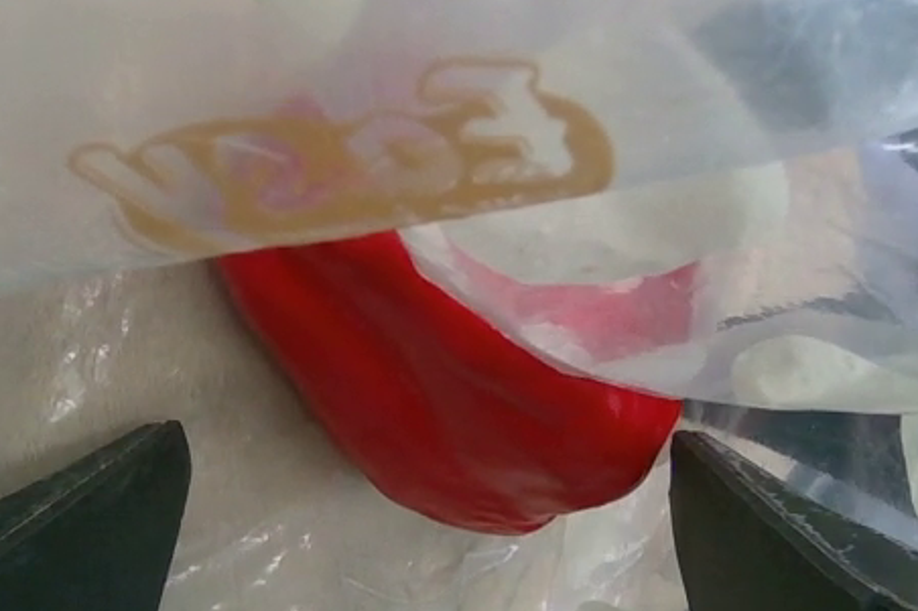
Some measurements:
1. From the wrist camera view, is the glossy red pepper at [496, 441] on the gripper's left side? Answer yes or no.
No
